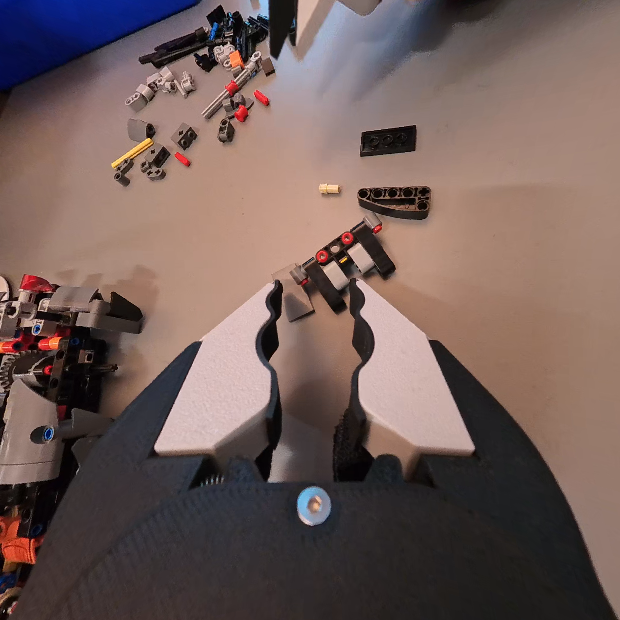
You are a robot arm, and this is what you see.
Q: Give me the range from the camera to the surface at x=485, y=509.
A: 5.1 cm
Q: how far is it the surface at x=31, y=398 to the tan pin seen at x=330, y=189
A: 18.9 cm
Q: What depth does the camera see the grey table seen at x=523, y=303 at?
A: 12.8 cm
